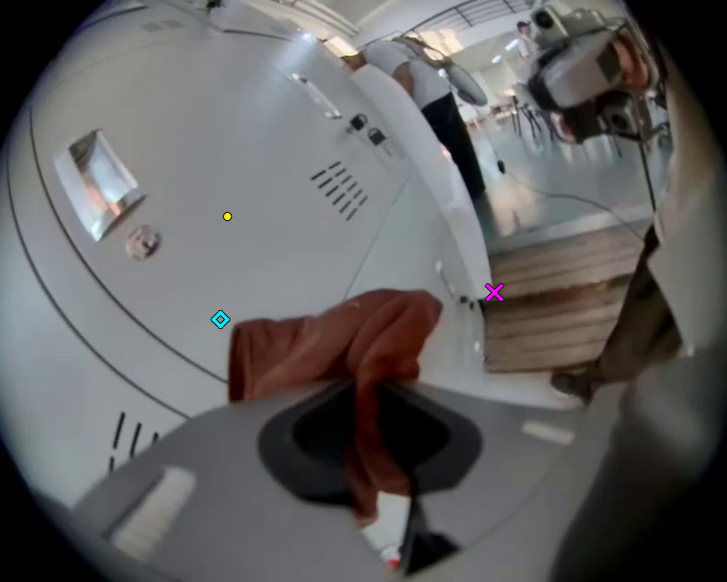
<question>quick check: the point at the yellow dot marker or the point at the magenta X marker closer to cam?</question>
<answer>The point at the yellow dot marker is closer.</answer>
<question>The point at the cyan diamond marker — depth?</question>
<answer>The depth is 0.084 meters.</answer>
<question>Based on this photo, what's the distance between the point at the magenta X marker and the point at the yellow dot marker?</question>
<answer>About 1.064 meters apart.</answer>
